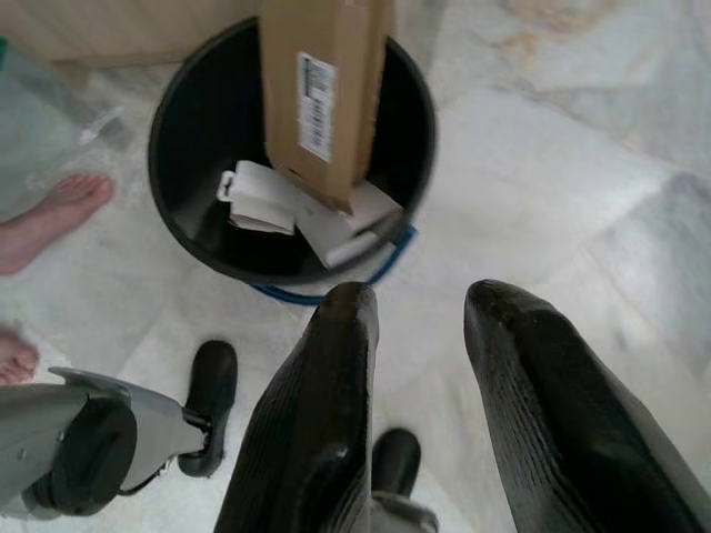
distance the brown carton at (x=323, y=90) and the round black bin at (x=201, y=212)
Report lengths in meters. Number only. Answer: 0.231
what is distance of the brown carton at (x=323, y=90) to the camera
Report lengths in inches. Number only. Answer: 16.4
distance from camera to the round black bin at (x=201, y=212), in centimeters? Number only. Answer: 55.3
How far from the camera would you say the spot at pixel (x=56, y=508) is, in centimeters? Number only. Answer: 30.4
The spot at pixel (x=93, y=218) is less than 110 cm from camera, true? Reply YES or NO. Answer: YES
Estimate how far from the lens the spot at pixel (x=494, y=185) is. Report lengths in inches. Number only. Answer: 27.7
